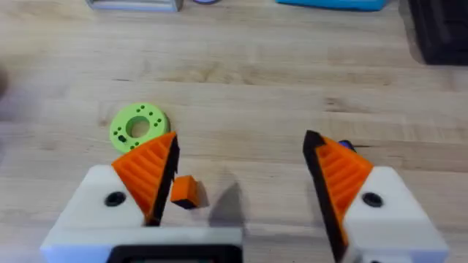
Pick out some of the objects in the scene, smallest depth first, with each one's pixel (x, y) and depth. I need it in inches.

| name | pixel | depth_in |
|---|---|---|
| orange cube | [184, 194] | 13.0 |
| green plastic ring | [120, 128] | 16.5 |
| black plastic object | [441, 26] | 16.7 |

